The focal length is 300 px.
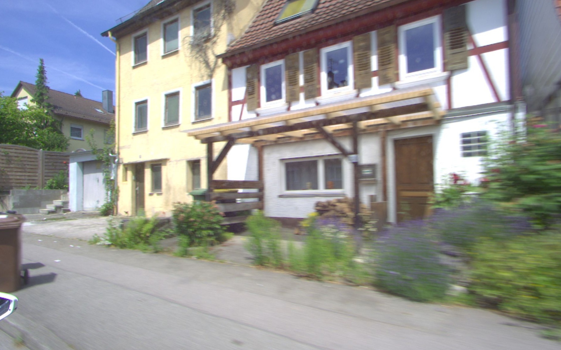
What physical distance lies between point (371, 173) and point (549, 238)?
347 cm

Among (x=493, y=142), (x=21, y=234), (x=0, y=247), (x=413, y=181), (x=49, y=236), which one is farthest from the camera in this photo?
(x=49, y=236)

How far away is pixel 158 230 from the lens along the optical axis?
6.85m

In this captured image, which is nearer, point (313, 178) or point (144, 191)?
point (313, 178)

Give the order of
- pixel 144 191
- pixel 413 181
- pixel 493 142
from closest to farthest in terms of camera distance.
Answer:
pixel 493 142, pixel 413 181, pixel 144 191

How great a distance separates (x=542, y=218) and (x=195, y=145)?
29.1 feet

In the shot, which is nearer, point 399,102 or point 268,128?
point 399,102

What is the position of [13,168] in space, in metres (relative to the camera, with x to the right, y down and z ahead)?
(-11.41, -0.28, 13.19)

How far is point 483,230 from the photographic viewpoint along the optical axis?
3188 millimetres

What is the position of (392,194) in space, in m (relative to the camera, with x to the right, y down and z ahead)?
(2.45, 0.41, 6.59)

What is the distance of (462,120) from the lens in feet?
19.4

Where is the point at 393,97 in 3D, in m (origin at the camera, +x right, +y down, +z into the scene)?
(1.66, -1.10, 4.46)

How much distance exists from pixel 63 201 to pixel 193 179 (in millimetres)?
7554

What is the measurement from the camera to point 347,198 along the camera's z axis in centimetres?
682

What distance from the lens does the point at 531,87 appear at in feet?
17.8

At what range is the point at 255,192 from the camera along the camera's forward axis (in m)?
8.57

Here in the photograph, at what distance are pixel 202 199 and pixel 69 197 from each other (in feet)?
32.6

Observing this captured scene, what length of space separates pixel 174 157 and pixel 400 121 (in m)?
7.39

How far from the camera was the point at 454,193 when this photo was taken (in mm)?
5106

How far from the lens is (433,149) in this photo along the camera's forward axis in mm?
6324

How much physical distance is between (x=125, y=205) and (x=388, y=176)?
31.9 feet

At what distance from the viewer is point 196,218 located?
20.1ft
